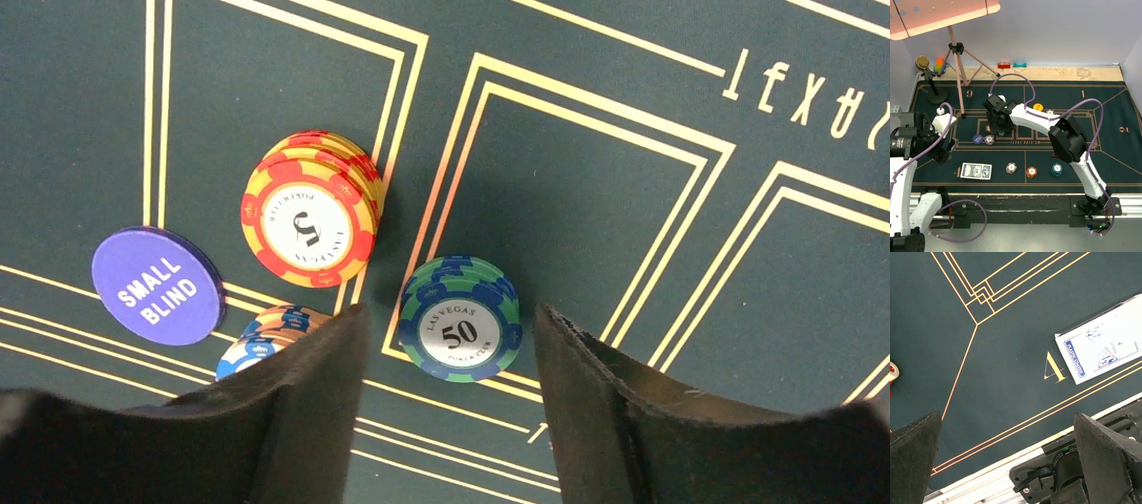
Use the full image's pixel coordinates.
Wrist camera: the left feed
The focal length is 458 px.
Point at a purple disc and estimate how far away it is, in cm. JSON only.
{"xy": [159, 287], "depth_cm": 16.2}
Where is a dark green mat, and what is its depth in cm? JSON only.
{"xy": [651, 241], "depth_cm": 14.2}
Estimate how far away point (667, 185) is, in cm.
13.5
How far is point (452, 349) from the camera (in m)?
0.15
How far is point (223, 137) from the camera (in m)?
0.14
